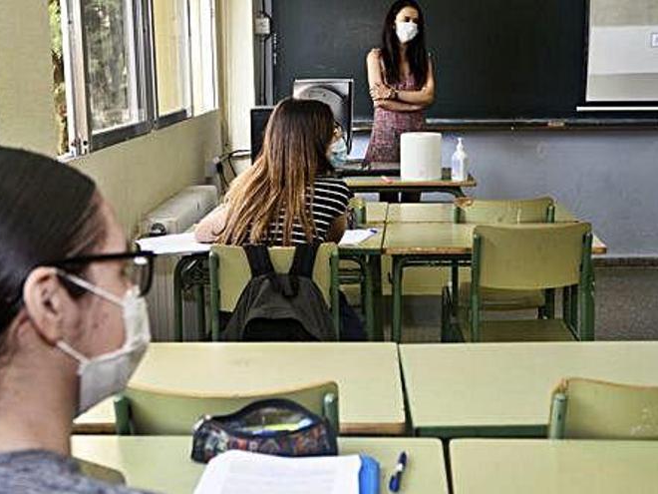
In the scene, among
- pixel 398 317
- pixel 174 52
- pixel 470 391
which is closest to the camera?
pixel 470 391

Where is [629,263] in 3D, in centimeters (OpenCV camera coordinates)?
(204, 11, 660)

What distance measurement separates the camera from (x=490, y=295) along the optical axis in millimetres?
3909

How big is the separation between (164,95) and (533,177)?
107 inches

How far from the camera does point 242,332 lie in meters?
2.85

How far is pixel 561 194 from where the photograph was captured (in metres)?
6.58

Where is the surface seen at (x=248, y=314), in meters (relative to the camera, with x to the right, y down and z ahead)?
(-0.23, 0.20, 2.84)

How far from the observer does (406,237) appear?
3.78 metres

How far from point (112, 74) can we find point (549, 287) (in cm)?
193

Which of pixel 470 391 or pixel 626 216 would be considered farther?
pixel 626 216

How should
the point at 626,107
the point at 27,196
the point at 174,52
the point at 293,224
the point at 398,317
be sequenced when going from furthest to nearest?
the point at 626,107 → the point at 174,52 → the point at 398,317 → the point at 293,224 → the point at 27,196

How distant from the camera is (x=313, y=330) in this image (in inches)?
111

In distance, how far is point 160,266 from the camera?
3994 mm

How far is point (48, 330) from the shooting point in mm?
921

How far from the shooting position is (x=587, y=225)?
3394 mm

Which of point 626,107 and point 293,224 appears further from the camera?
point 626,107

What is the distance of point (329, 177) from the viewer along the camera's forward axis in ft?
10.8

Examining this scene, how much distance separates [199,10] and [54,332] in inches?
199

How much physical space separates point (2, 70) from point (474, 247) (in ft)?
5.54

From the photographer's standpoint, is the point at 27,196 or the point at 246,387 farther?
the point at 246,387

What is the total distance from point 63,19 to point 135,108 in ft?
3.02

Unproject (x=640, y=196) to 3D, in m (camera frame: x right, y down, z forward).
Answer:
(2.10, -0.34, 6.56)

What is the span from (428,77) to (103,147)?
246 cm
